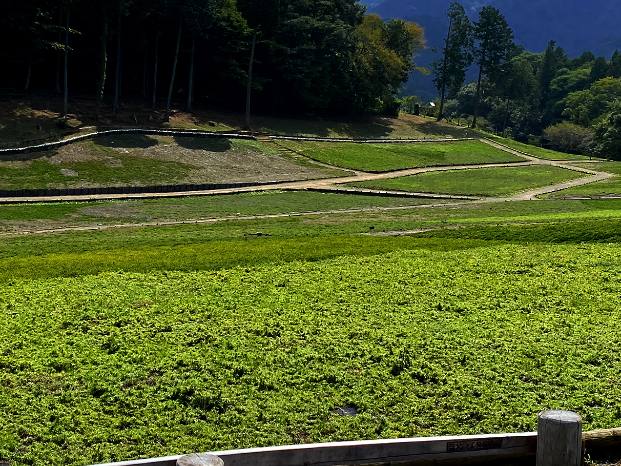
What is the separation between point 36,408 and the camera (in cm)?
920

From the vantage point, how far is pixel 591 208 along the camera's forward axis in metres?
40.6

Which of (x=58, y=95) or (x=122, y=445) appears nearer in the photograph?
(x=122, y=445)

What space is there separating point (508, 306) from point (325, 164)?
48.1 meters

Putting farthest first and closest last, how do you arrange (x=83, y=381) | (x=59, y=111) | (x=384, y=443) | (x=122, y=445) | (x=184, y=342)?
1. (x=59, y=111)
2. (x=184, y=342)
3. (x=83, y=381)
4. (x=122, y=445)
5. (x=384, y=443)

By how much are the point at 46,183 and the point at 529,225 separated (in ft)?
98.7

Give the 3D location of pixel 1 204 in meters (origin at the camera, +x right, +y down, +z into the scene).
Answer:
(-17.11, -1.56, 39.15)

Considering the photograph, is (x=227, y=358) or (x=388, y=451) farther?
(x=227, y=358)

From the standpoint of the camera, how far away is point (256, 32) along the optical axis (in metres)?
75.6

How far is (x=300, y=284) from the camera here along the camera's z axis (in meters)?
16.5

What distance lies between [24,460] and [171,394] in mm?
2297

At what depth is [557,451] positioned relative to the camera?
15.1 feet

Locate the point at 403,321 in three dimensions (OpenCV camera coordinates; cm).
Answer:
(167, 158, 1370)

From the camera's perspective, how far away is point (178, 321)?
13.1 m

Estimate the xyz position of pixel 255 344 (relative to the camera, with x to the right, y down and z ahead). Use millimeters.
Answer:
(-915, 1797, 12059)

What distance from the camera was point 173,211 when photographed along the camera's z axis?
39.4 meters

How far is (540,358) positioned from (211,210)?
1178 inches

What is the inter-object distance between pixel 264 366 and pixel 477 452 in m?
5.72

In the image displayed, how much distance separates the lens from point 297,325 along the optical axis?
13.2 m

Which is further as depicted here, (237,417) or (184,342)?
(184,342)

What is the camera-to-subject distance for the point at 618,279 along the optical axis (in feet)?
59.0

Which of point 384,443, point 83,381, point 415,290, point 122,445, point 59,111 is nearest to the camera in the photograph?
point 384,443

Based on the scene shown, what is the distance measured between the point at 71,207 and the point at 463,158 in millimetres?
44852
